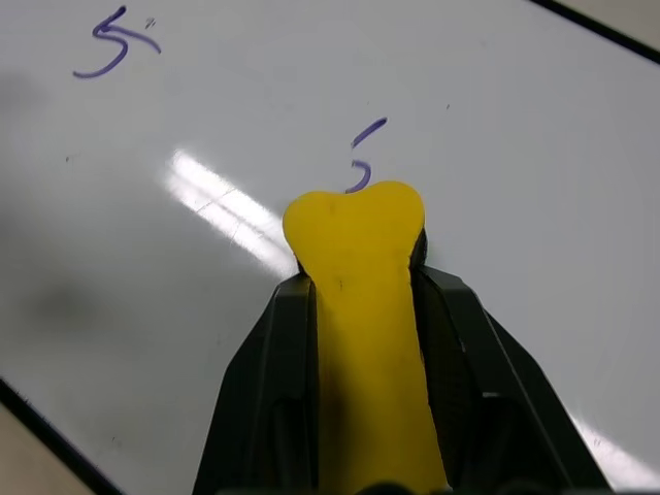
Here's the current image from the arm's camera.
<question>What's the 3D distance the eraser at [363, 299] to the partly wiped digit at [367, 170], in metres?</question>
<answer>0.052 m</answer>
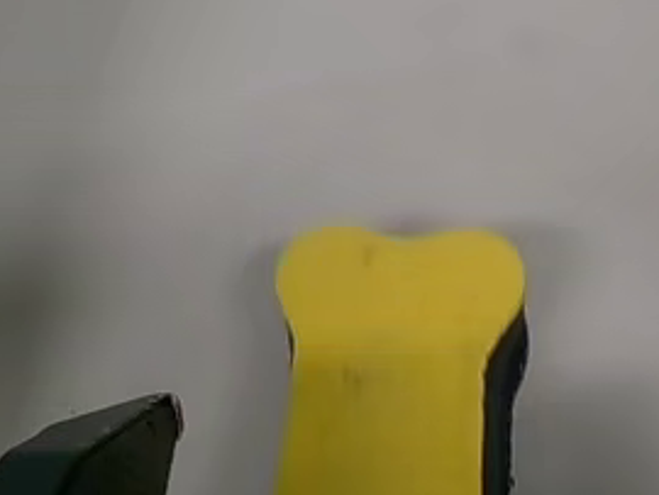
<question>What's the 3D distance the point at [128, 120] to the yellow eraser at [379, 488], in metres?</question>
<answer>0.080 m</answer>
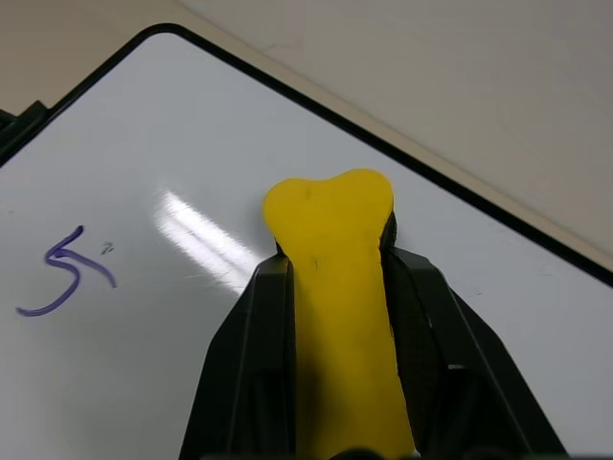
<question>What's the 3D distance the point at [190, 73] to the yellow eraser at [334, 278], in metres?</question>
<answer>0.094 m</answer>
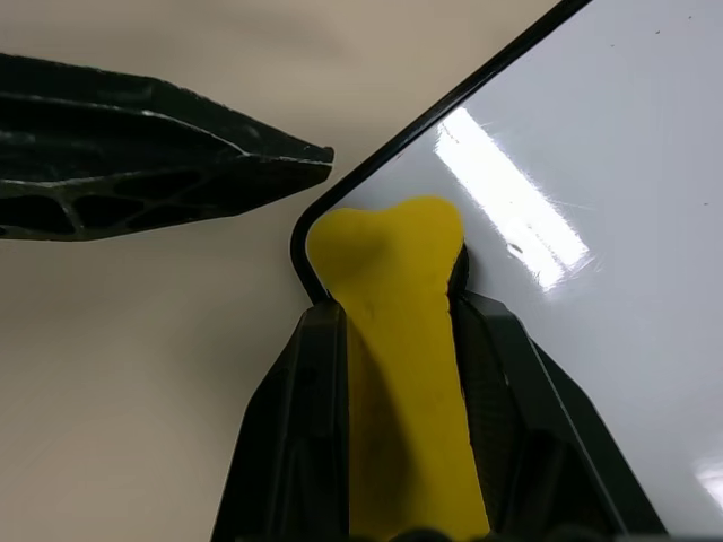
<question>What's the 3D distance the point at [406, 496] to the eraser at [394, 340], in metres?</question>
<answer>0.030 m</answer>
